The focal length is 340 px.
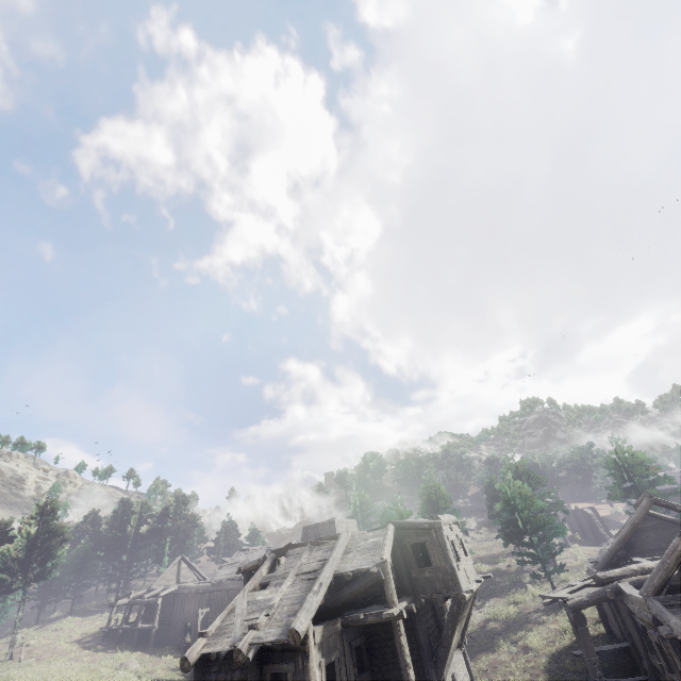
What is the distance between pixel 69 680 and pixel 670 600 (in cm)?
3092

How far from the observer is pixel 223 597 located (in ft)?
120

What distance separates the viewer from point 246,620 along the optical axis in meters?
13.6

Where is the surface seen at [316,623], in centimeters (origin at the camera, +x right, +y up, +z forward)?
(-100, -1179, 1421)

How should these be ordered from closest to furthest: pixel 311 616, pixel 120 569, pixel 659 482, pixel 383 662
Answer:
pixel 311 616, pixel 383 662, pixel 659 482, pixel 120 569

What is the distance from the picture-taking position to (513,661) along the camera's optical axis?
20.7 m

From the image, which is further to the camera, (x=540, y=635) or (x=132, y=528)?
(x=132, y=528)

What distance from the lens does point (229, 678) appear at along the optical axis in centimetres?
1245

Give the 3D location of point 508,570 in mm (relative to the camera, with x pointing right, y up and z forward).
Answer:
(19303, -26534, 39219)

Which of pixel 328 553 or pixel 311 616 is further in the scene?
pixel 328 553

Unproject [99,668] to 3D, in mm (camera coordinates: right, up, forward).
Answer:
(-15915, -21676, 22484)

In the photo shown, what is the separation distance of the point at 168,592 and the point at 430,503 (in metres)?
30.7

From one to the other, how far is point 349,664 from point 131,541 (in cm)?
5608

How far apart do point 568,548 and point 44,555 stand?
60537 millimetres

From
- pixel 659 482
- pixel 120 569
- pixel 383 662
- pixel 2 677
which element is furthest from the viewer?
pixel 120 569

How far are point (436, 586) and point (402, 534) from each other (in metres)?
2.39

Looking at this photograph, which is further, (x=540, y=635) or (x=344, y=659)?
(x=540, y=635)

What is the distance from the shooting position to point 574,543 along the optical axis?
4644cm

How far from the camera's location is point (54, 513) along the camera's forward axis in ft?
125

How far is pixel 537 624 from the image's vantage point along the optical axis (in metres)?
23.9

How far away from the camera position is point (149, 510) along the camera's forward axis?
5781 centimetres

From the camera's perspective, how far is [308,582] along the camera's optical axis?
14.6 metres

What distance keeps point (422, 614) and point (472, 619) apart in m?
17.3
